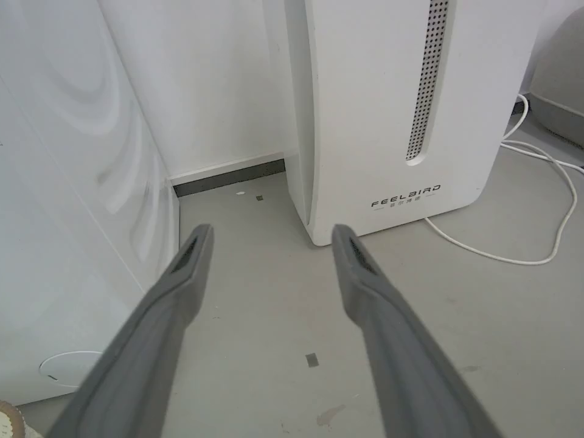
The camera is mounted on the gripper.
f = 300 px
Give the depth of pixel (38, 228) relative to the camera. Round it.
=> It's roughly 25 cm from the lens.
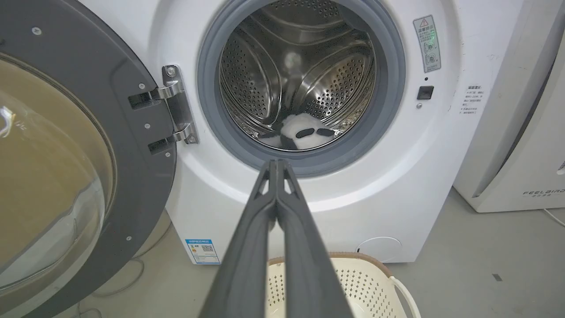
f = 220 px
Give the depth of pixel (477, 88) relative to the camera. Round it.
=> It's roughly 32 cm from the lens.
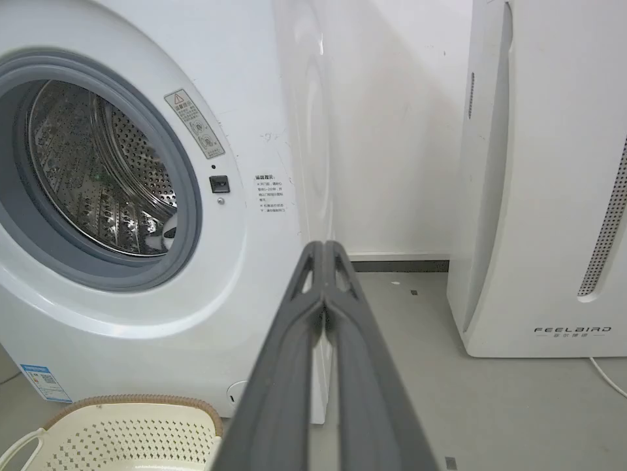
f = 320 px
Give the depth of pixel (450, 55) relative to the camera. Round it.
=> It's roughly 72 cm from the lens.
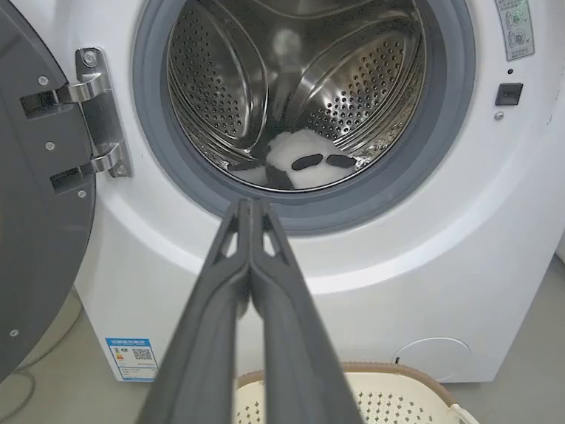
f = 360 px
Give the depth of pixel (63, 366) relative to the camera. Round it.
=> It's roughly 65 cm from the lens.
